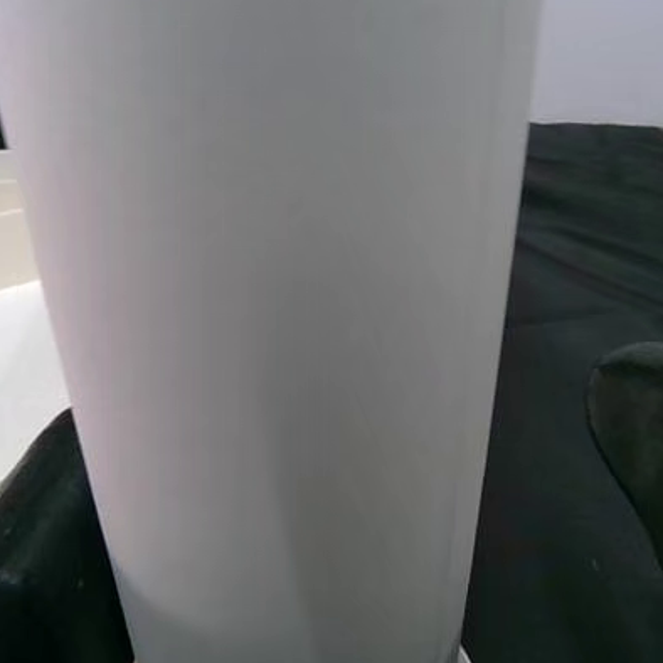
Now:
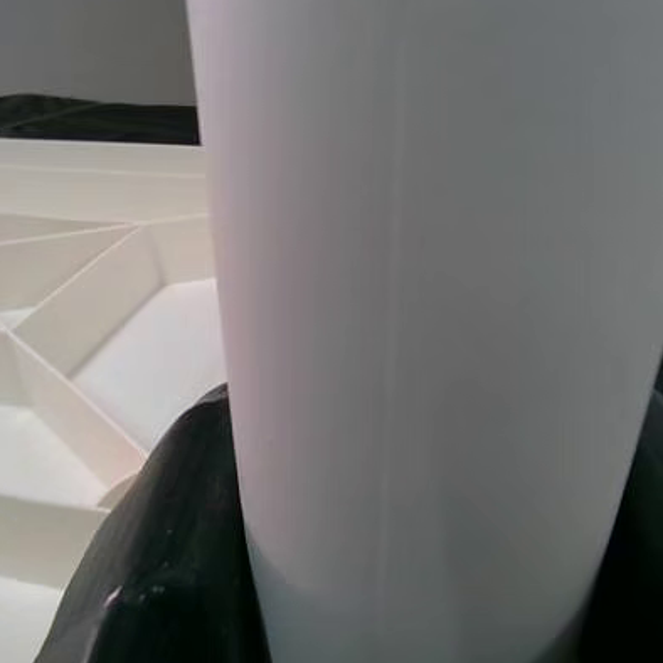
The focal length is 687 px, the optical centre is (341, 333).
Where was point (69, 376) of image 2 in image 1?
out of view
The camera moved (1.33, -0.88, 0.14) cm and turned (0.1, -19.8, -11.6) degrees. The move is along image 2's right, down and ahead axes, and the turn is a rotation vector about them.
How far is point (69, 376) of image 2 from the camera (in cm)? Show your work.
Match in image 1: out of view, so can't triangulate
Depth by eye ≈ 21.3 cm
